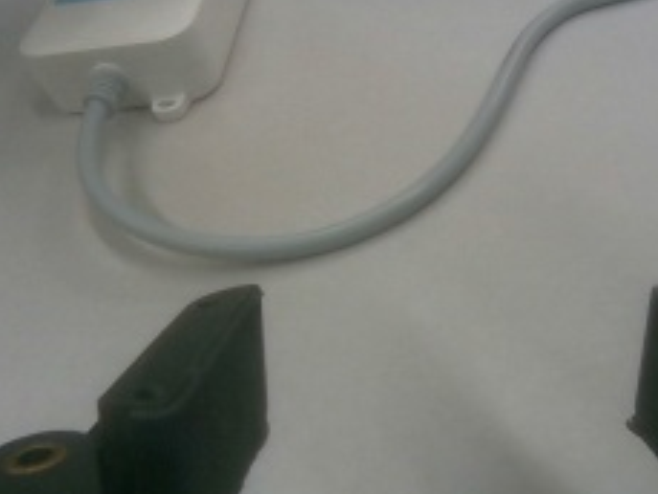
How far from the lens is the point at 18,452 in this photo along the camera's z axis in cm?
7.1

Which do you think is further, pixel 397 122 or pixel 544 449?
pixel 397 122

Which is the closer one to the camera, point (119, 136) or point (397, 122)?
point (397, 122)

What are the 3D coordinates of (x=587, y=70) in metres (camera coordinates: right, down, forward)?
(0.090, -0.062, 0.212)

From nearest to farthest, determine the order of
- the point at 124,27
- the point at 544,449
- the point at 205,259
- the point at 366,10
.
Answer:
the point at 544,449, the point at 205,259, the point at 124,27, the point at 366,10

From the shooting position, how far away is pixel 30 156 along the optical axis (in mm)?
248

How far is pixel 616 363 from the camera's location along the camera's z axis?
0.479 feet

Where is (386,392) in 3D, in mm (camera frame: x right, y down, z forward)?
(15, 37, 156)

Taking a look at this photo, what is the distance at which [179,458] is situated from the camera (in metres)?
0.07

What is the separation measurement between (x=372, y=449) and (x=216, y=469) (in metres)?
0.07

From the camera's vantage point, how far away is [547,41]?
0.23 m

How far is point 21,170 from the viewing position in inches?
9.57

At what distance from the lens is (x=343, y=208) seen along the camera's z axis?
0.646 feet

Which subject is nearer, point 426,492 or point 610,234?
point 426,492

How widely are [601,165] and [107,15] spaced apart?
18.3 centimetres

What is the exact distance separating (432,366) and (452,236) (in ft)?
0.14

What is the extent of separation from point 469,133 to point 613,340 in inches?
3.25

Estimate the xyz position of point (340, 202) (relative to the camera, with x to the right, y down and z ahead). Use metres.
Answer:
(0.004, -0.014, 0.199)

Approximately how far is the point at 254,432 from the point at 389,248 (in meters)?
0.10

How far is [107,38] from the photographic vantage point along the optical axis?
233 millimetres

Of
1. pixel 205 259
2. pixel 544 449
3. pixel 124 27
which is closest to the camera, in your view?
pixel 544 449

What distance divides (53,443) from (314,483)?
85 millimetres

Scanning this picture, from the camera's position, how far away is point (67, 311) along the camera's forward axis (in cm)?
19.6
